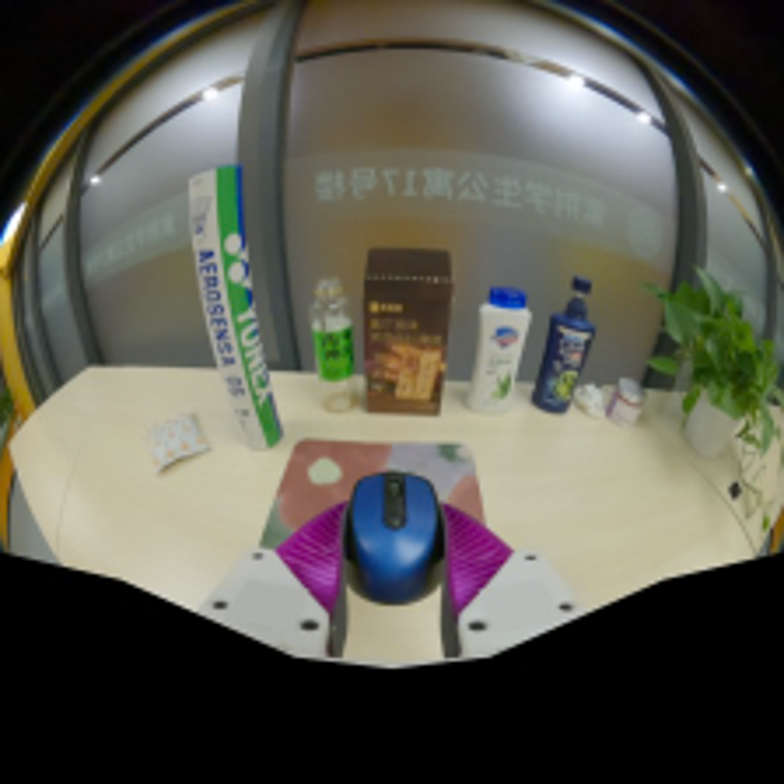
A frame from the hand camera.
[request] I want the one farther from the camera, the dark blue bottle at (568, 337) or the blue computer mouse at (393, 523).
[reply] the dark blue bottle
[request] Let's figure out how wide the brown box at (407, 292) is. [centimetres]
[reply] 11.0 centimetres
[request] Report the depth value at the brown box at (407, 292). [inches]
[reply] 15.0 inches
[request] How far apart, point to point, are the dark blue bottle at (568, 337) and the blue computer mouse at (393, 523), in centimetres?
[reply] 42.4 centimetres
